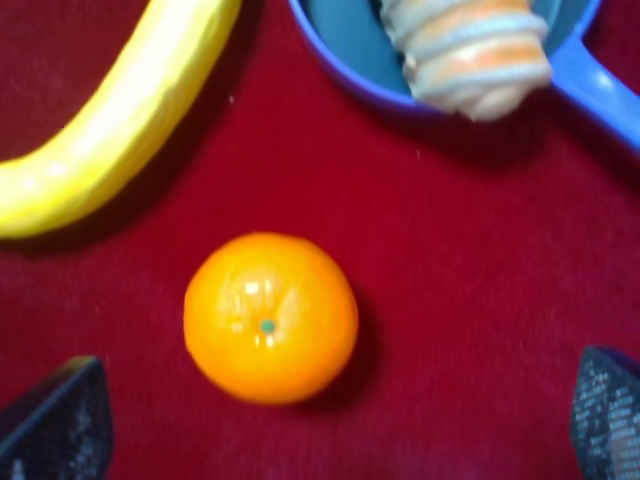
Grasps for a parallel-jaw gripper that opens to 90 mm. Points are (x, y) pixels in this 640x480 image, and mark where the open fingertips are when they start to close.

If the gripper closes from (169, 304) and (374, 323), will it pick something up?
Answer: Yes

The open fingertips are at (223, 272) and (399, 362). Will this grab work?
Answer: No

